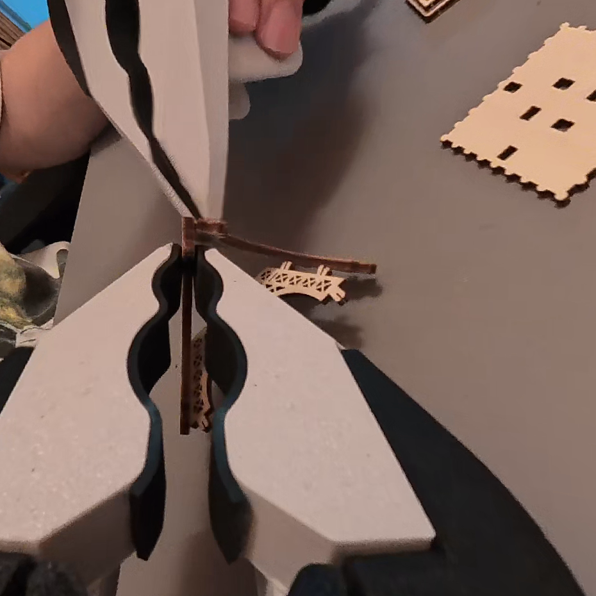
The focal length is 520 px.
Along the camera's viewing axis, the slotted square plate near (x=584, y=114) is 15.8 cm out.
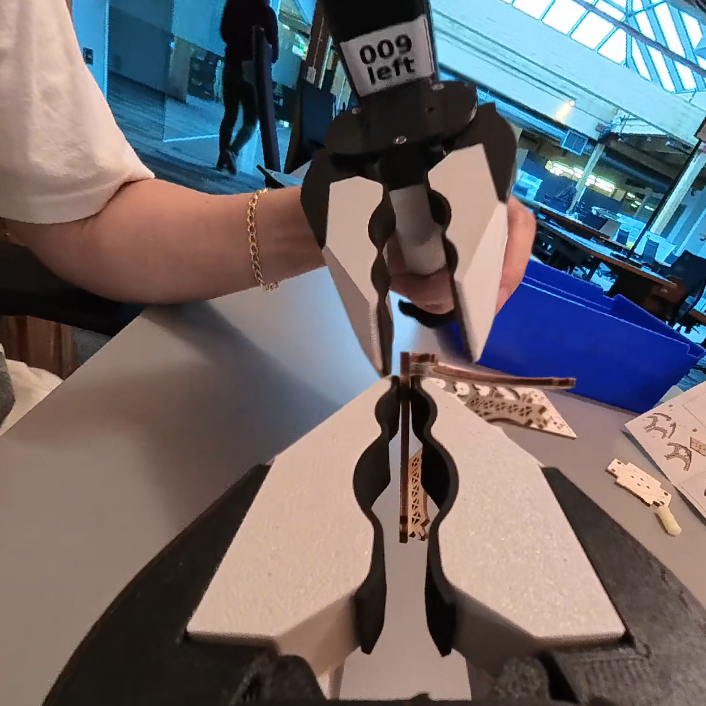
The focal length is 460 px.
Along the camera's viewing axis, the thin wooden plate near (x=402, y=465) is 14.8 cm out.
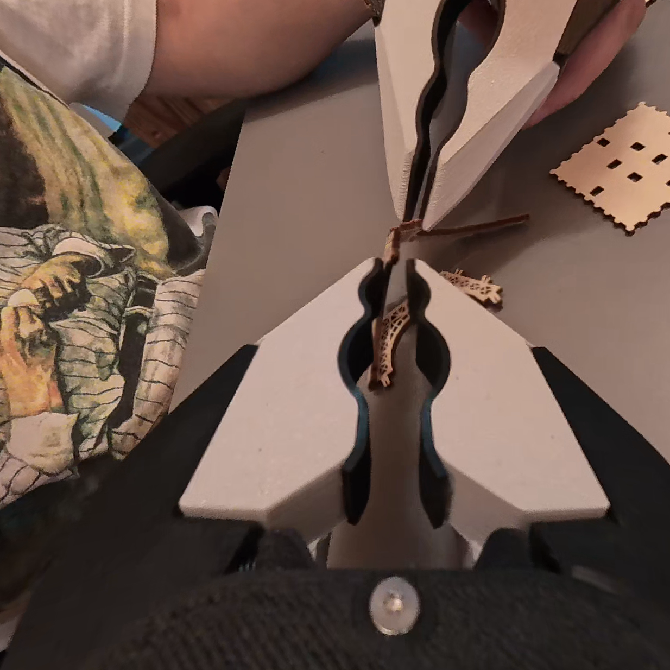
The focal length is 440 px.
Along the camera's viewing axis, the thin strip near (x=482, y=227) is 17.2 cm out.
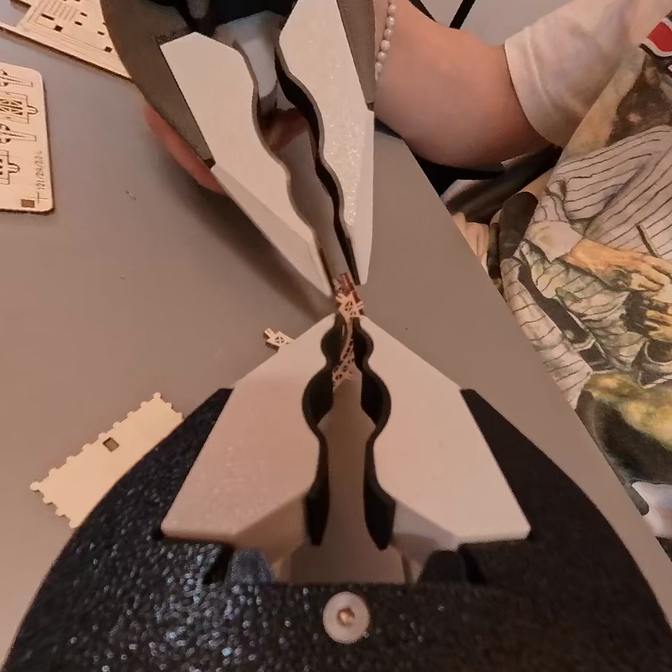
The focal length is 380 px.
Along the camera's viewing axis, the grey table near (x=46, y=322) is 14.6 cm out.
